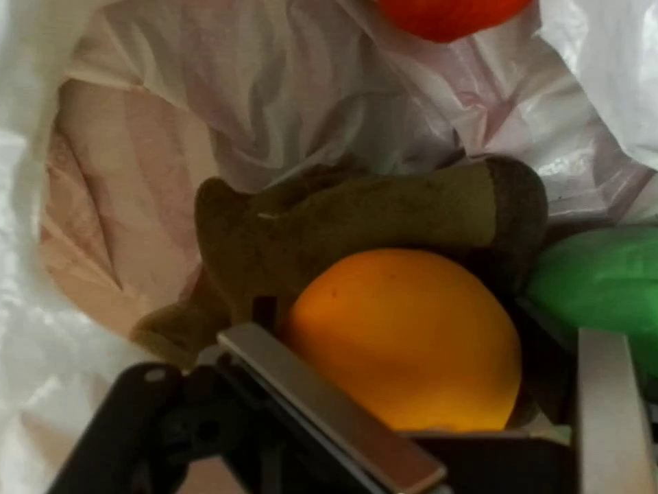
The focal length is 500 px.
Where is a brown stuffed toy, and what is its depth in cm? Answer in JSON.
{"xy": [463, 211], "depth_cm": 15.6}
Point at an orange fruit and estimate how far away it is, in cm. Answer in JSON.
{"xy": [399, 326], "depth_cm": 12.7}
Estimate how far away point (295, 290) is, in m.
0.169
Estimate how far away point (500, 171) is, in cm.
15.7
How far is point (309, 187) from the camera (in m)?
0.189
